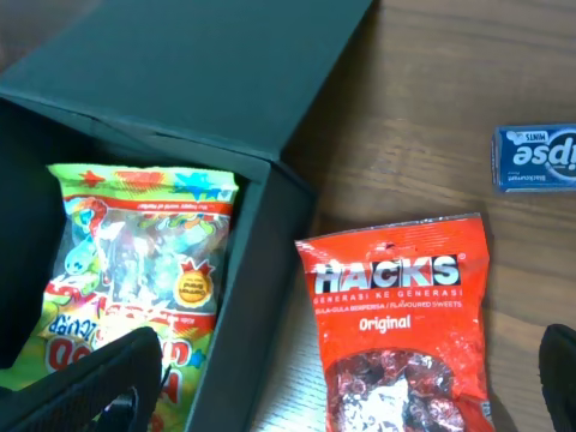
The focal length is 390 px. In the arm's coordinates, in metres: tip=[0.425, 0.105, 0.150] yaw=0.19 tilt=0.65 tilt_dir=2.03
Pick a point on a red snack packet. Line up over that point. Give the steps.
Red snack packet: pixel (394, 275)
Where the gripper would land: (389, 321)
Error right in the image: about 0.003 m
Error up in the image: about 0.026 m
Image right, in the arm's axes = (cos(yaw), sin(yaw)) = (cos(0.19), sin(0.19)) = (0.982, 0.189)
Image up, in the arm's axes = (-sin(yaw), cos(yaw)) = (-0.189, 0.982)
Move = error right * image right + error up * image up = 0.003 * (0.982, 0.189) + 0.026 * (-0.189, 0.982) = (-0.002, 0.026) m
New position = tip + move = (0.425, 0.105) + (-0.002, 0.026) = (0.423, 0.131) m
Distance to move = sqrt((-0.002)^2 + 0.026^2) = 0.026 m
Lined up to begin with (within 0.02 m)? 0.026 >= 0.02, so no
